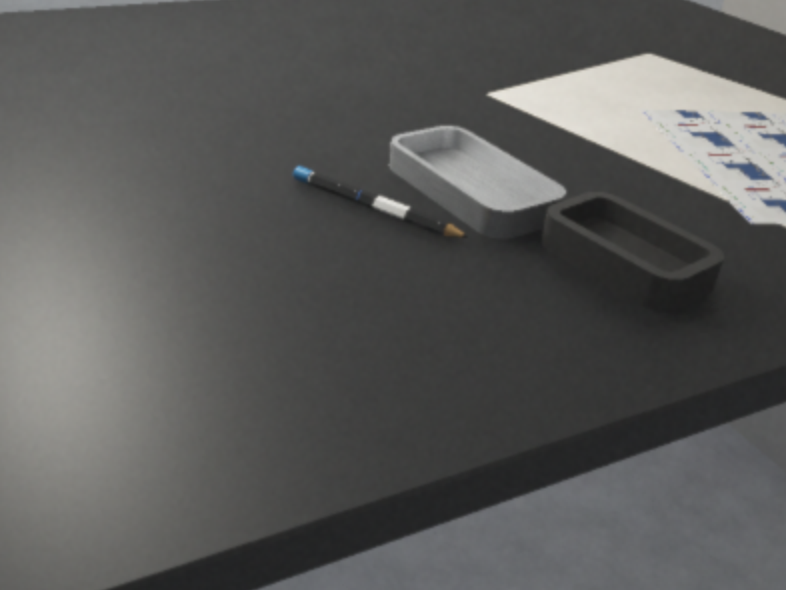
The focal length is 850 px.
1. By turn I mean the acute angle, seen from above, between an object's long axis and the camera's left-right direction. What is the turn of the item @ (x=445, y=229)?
around 33°
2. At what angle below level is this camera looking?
around 34°
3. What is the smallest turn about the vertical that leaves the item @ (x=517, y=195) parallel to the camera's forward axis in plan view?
around 38°
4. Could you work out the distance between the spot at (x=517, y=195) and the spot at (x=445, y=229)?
around 3 inches
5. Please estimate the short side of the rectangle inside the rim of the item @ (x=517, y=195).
around 2 inches
